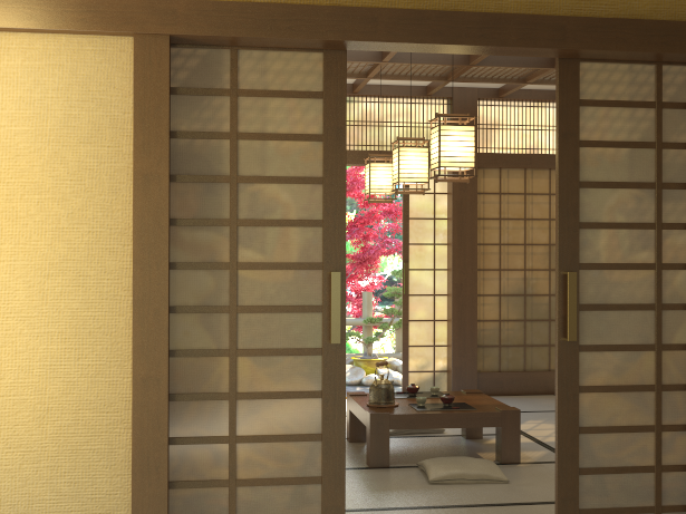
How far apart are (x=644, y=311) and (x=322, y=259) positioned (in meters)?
1.46

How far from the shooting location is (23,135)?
388cm

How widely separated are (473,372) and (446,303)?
28.5 inches

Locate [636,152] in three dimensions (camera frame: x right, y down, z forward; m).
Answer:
(1.30, -0.47, 4.38)

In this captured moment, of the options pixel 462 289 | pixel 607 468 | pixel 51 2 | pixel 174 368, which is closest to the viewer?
pixel 51 2

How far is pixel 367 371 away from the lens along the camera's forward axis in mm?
11459

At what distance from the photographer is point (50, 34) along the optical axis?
3.89 metres

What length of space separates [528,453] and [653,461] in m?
2.43

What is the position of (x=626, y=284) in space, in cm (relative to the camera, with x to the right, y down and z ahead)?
(126, 12, 437)

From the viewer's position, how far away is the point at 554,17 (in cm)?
411

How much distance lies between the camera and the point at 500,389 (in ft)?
31.6

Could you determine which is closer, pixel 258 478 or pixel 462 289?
pixel 258 478

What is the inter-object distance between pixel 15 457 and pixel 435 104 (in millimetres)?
6529

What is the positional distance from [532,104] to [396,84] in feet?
4.63

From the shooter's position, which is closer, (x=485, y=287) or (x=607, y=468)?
(x=607, y=468)

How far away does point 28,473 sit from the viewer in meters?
3.88

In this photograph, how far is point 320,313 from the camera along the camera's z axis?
4.17m

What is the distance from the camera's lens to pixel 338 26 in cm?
398

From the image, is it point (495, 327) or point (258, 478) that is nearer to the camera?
point (258, 478)

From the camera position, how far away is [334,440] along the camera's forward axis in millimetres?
4170

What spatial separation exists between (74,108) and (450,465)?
3.28 metres

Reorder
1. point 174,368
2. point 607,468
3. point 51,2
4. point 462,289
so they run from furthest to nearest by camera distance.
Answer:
point 462,289 → point 607,468 → point 174,368 → point 51,2

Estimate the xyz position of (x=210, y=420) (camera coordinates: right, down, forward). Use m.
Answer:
(-0.55, 0.68, 4.11)
